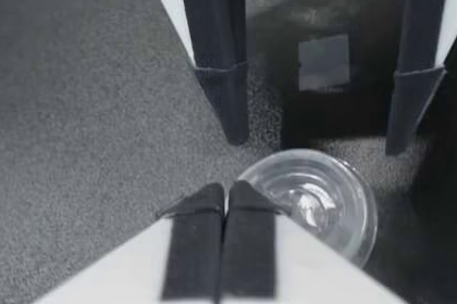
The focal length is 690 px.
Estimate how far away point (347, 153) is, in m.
0.235
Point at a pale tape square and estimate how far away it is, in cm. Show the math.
Pixel: (321, 61)
Opposite edges: (299, 62), (349, 62)
Size in pixels = 349 - 299 = 50 px
True size: about 1.9 cm
Distance = focal length * true size / size in pixels = 690 * 1.9 / 50 = 26.2 cm
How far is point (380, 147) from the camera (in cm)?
23.2
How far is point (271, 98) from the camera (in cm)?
25.6
